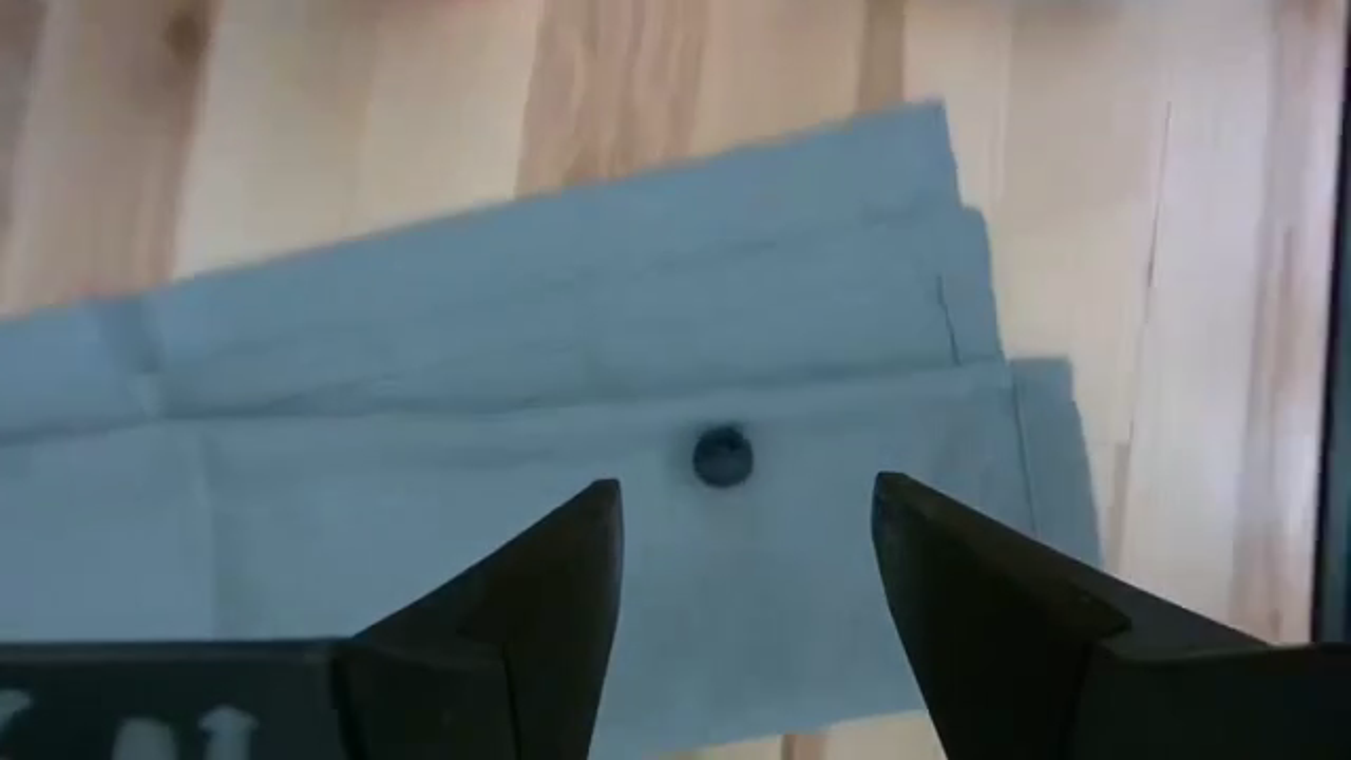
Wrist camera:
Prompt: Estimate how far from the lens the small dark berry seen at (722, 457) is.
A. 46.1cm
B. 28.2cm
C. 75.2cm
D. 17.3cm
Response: D

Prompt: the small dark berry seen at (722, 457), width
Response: 1.5cm

